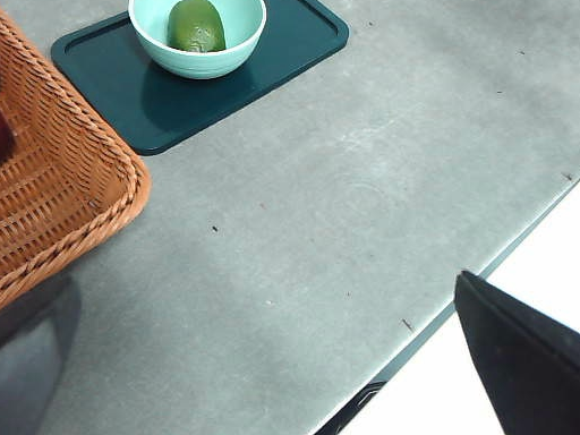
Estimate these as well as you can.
The wicker basket at (6, 229), compared to the dark teal tray at (156, 108), appears on the left side in the image.
For it to be horizontally centred in the picture, the avocado would have to travel to the right.
The way the wicker basket at (6, 229) must go, vertically in the frame, to land at the avocado is up.
